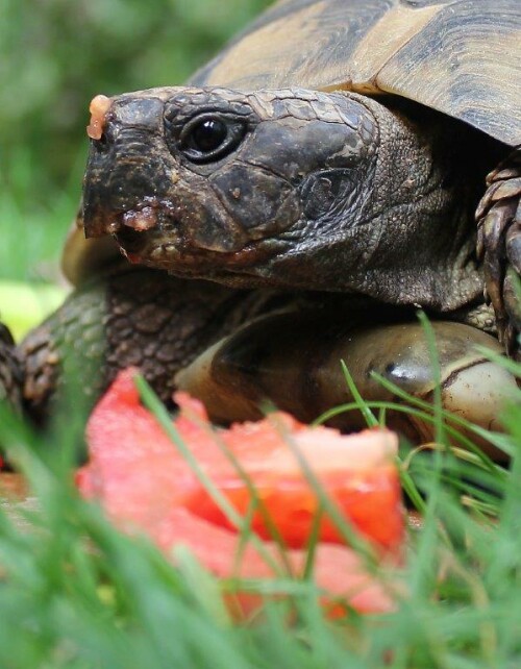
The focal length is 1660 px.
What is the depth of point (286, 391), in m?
0.281
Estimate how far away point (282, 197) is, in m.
0.256
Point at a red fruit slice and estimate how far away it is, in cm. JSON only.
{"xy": [274, 476], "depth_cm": 19.5}
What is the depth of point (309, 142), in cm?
25.8
